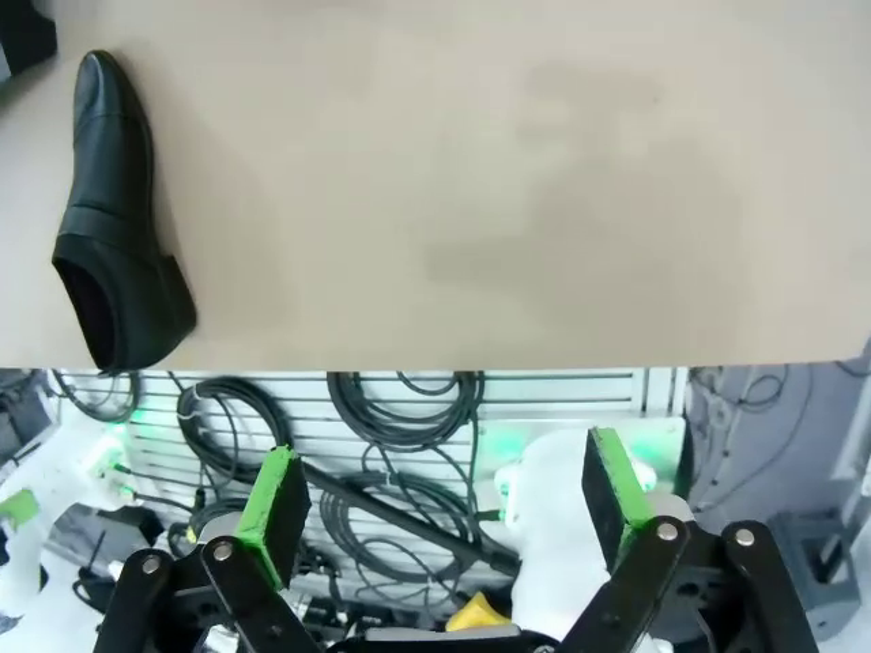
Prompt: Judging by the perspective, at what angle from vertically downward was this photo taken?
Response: Around 28°

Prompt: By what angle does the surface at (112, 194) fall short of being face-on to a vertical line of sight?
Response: Around 62°

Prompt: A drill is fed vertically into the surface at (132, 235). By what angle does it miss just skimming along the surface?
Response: Around 4°

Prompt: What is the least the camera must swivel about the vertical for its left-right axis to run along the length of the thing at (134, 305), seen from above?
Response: Around 80°

